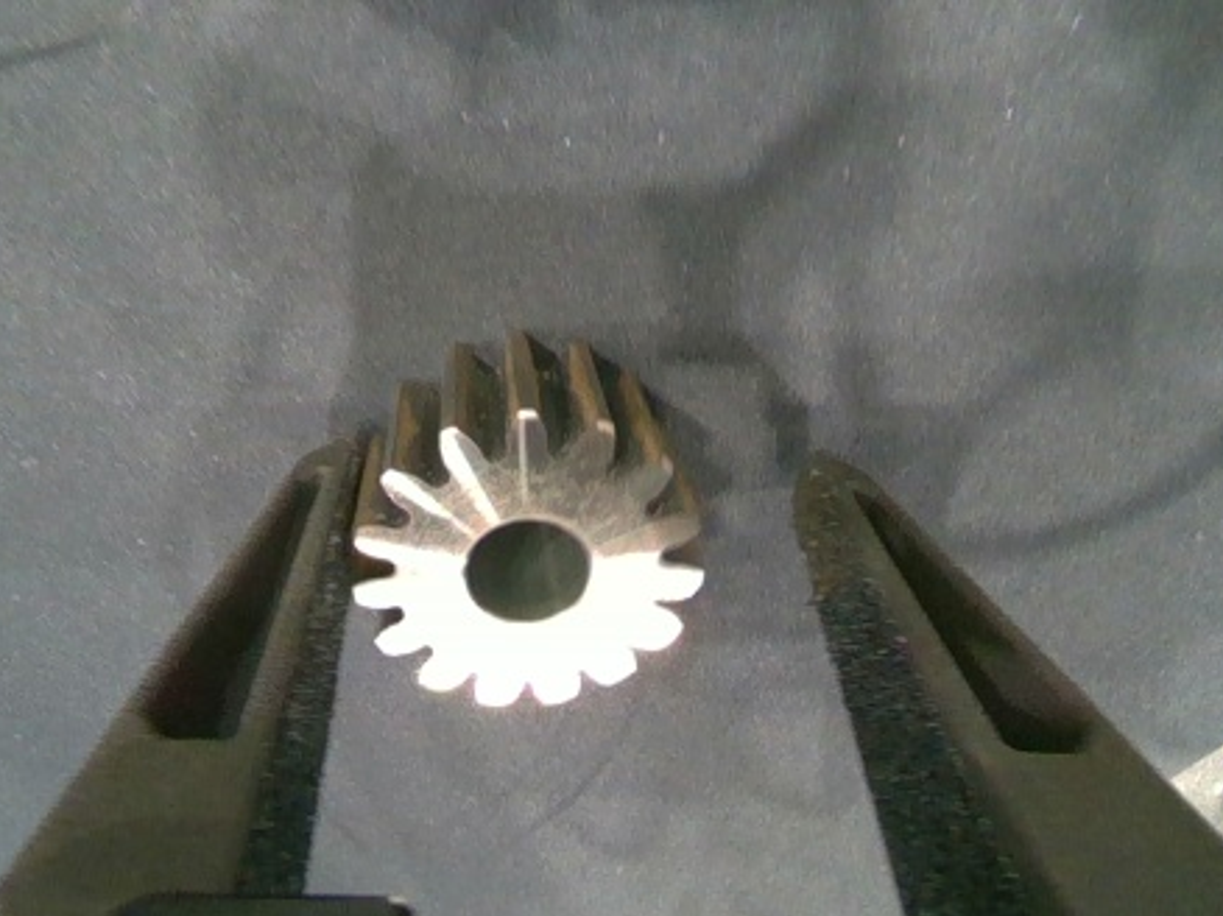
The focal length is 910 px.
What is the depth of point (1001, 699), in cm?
8.6
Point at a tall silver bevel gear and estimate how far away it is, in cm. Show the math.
Position in the image: (520, 559)
Opposite edges: (529, 339), (529, 691)
Size in the image = 691 - 339 = 352 px
Real size ~ 4.6 cm
Depth = focal length * real size / size in the image = 910 * 4.6 / 352 = 11.9 cm
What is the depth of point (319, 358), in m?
0.119
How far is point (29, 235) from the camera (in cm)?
11.0
